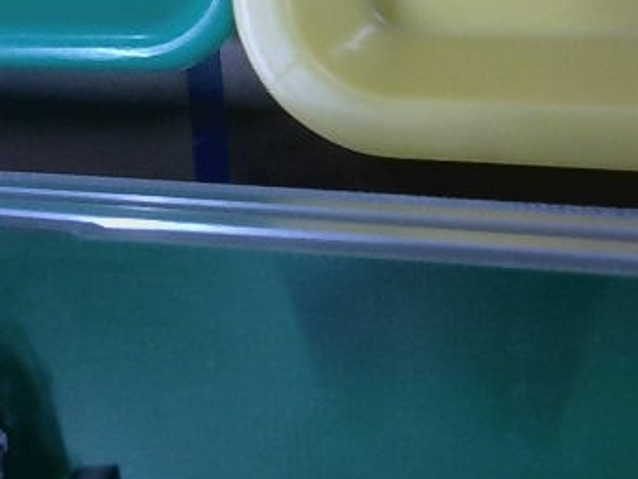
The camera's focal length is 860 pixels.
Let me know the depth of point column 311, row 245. ~16.4 centimetres
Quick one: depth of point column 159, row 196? ~18.2 centimetres
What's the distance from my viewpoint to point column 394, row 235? ~16.2 centimetres
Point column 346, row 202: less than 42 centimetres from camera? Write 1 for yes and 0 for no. 1
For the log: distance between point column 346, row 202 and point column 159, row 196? ~4.0 centimetres
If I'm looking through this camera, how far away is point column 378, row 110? ~18.9 centimetres
